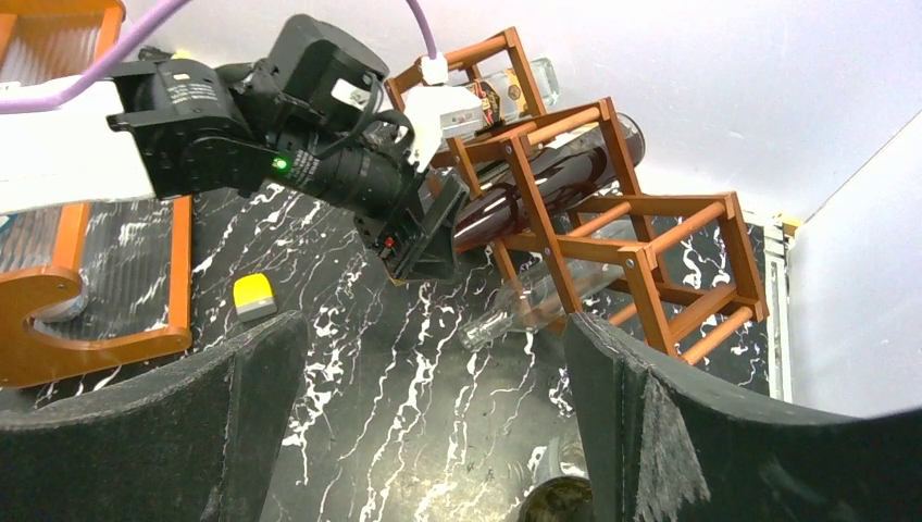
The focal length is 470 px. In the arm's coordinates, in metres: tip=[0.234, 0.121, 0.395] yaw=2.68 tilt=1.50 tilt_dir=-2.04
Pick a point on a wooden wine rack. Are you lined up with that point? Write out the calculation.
Wooden wine rack: at (510, 141)
Where the gripper would land, going straight down: (436, 513)
Gap right in the image ~ 0.062 m
Gap up in the image ~ 0.268 m
Image right, in the arm's axes = (cos(yaw), sin(yaw)) = (cos(2.68), sin(2.68)) = (-0.895, 0.445)
Image up, in the arm's axes = (-sin(yaw), cos(yaw)) = (-0.445, -0.895)
Move = gap right * image right + gap up * image up = 0.062 * (-0.895, 0.445) + 0.268 * (-0.445, -0.895) = (-0.175, -0.212) m
Goal = tip + move = (0.234, 0.121) + (-0.175, -0.212) = (0.059, -0.091) m
Length of the move = sqrt((-0.175)**2 + (-0.212)**2) = 0.275 m
Lined up (within 0.02 m)? 0.275 >= 0.02, so no
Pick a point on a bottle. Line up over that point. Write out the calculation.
Bottle: at (523, 312)
Where the gripper would land, going straight down: (436, 513)
Gap right in the image ~ 0.090 m
Gap up in the image ~ 0.179 m
Image right, in the arm's axes = (cos(yaw), sin(yaw)) = (cos(2.68), sin(2.68)) = (-0.895, 0.445)
Image up, in the arm's axes = (-sin(yaw), cos(yaw)) = (-0.445, -0.895)
Move = gap right * image right + gap up * image up = 0.090 * (-0.895, 0.445) + 0.179 * (-0.445, -0.895) = (-0.160, -0.120) m
Goal = tip + move = (0.234, 0.121) + (-0.160, -0.120) = (0.074, 0.001) m
Length of the move = sqrt((-0.160)**2 + (-0.120)**2) = 0.200 m
Lined up to begin with (within 0.02 m)? 0.200 >= 0.02, so no
